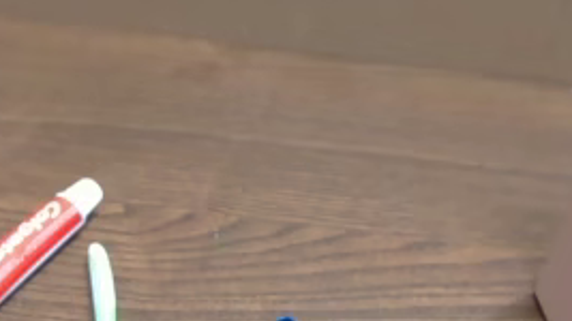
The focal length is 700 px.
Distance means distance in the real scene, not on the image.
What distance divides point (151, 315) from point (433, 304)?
14.4 cm

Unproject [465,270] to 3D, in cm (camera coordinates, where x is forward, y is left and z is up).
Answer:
(38.8, -10.0, -6.1)

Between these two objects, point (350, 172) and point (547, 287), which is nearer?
point (547, 287)

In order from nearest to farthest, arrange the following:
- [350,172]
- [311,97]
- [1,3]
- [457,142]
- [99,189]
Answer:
[99,189]
[350,172]
[457,142]
[311,97]
[1,3]

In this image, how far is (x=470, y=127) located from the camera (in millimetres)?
535

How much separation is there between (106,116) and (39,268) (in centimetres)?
16.2

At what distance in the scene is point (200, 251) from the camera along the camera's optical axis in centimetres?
37.6

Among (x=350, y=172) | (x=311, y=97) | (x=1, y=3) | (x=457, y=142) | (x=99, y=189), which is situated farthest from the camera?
(x=1, y=3)

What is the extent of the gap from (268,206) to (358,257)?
64 millimetres

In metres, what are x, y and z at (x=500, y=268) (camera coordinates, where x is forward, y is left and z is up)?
(0.394, -0.120, -0.061)

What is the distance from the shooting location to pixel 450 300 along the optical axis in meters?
0.37

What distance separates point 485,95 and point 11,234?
15.79 inches

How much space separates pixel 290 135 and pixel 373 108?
8.6 cm

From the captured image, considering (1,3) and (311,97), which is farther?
(1,3)

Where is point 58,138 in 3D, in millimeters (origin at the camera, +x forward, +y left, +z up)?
(456, 149, 15)

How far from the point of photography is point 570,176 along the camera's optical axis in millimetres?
489

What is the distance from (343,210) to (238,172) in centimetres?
7.2

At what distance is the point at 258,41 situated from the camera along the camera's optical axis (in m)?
0.61

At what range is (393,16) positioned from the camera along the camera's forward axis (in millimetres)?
599

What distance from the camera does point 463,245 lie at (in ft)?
1.34

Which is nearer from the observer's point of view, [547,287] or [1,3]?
[547,287]

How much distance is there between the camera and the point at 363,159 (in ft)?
1.56

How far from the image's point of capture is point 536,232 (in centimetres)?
42.9
